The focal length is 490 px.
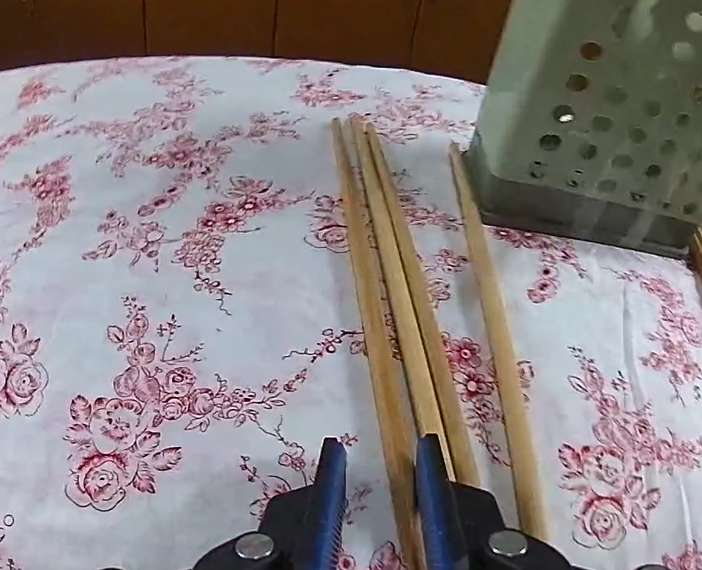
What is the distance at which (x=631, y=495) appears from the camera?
0.408 feet

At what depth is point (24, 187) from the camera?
191 millimetres

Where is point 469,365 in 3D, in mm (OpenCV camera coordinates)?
(38, 26, 153)

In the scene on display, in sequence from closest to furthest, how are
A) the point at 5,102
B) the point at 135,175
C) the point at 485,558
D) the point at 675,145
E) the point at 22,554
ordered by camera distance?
the point at 485,558
the point at 22,554
the point at 675,145
the point at 135,175
the point at 5,102

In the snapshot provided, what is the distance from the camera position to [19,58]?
1.155 metres

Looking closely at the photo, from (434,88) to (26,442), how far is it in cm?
28.7

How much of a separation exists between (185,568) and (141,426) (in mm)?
42

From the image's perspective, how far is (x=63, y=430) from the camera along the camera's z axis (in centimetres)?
12.0

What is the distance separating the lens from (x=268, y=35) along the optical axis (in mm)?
1202

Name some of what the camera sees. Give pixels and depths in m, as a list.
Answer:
- pale green perforated utensil holder (636, 125): 0.164 m
- floral tablecloth (28, 291): 0.151 m

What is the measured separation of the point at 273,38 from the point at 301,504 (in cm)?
135.0

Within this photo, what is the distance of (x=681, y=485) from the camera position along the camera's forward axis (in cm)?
12.7

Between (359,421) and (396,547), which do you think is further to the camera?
(359,421)

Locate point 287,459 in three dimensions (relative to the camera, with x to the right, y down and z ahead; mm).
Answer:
(-17, 47, 125)

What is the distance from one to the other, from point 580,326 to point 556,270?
30 mm

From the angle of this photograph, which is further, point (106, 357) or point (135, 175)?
point (135, 175)

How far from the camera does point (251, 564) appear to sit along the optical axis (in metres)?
0.064

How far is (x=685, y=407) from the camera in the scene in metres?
0.149
